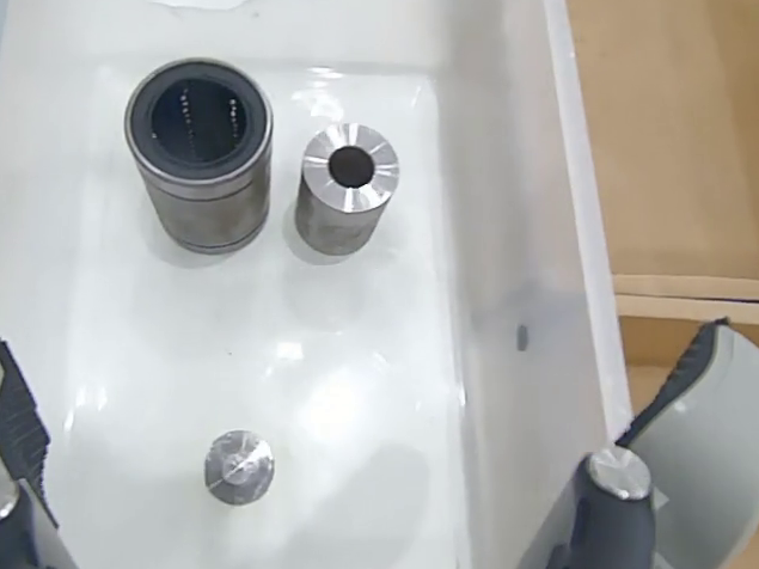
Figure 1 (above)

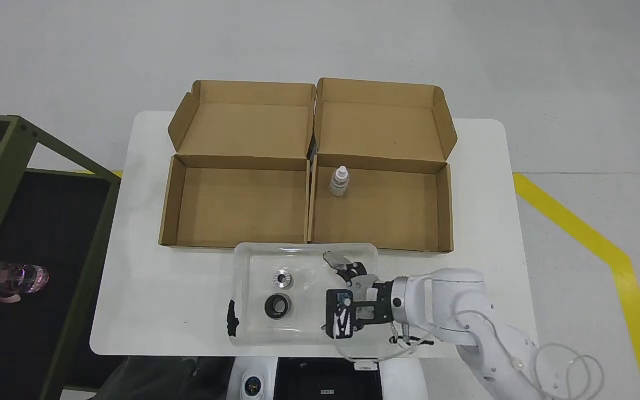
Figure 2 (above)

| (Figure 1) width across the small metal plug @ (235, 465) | 0.9 inches |
